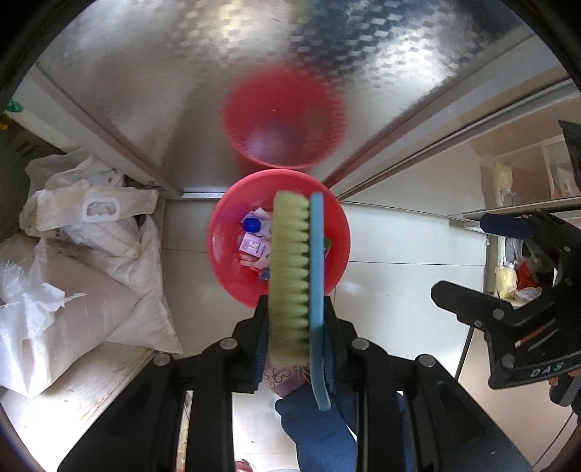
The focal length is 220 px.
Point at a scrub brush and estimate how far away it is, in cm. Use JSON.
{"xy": [297, 246], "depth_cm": 10.3}
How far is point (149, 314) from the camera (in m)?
0.36
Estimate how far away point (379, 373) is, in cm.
5.6
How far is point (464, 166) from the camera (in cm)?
19.7
